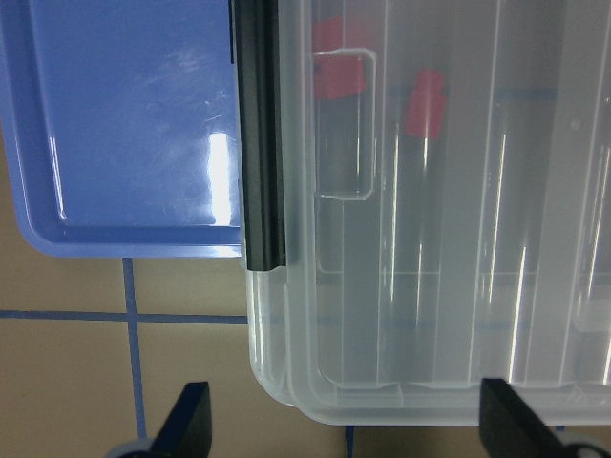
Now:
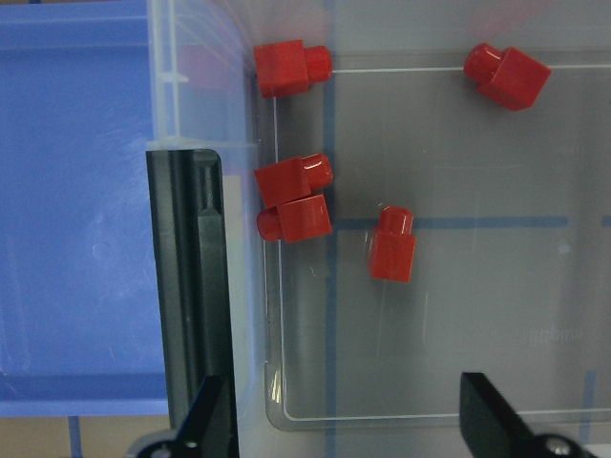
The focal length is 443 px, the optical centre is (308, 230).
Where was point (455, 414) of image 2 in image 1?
[467, 273]
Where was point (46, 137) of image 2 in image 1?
out of view
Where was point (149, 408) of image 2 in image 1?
[199, 254]
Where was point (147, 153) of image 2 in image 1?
out of view
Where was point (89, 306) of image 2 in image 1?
[143, 163]
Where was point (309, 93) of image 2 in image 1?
out of view
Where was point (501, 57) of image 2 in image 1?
out of view
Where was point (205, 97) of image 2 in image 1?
out of view
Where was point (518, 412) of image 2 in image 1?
[523, 273]
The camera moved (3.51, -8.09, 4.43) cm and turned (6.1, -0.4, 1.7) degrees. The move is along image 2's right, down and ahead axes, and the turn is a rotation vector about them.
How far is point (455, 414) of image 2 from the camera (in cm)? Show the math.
Match in image 1: (467, 273)
Lens distortion: small
Corrected for the turn = (467, 273) rotated by (-6.1, 0.4, -1.7) degrees = (475, 317)
Parallax in y = 317 - 414 = -97 px
Pixels from centre = 317 - 230 = 87 px
Depth = (focal length * move down - pixels from centre * move ahead) / parallax = (443 * (-8.09) - 87 * 4.43) / (-97) = (-3583.87 - 385.41) / (-97) = -3969.28 / (-97) = 40.9 cm
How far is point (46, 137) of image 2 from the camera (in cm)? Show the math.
Match in image 1: out of view, so can't triangulate
Estimated depth ≈ 36.7 cm
